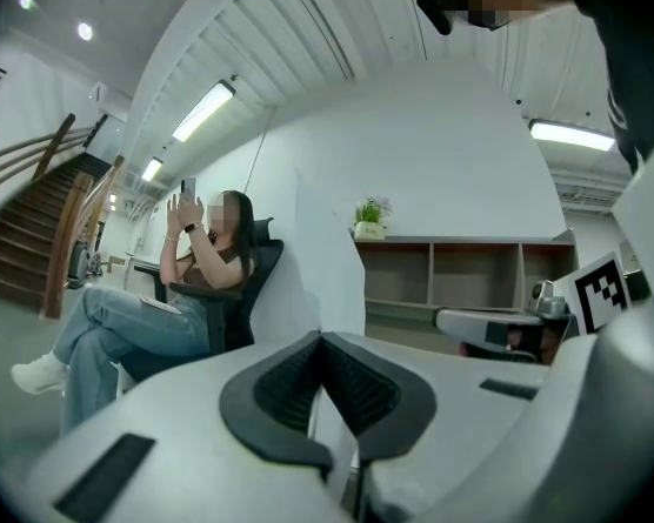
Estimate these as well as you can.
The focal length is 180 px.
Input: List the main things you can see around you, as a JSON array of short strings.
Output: ["seated person", "phone", "office chair", "staircase with wooden railing", "potted plant", "shelf unit", "ceiling lights", "black-and-white square marker", "gripper fingers"]
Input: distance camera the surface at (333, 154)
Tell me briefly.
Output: About 1030 millimetres from the camera.
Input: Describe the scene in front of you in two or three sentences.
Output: I'm in a bright indoor space with white walls and a ribbed white ceiling, and a person in jeans sits in a black office chair on the left, holding up a phone. Behind them is a staircase with wooden railings, and to the right a low open shelf unit has a potted plant on top. My dark gripper fingers are in the foreground, and a black-and-white square marker is visible on the right.
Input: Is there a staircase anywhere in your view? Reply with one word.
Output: Yes
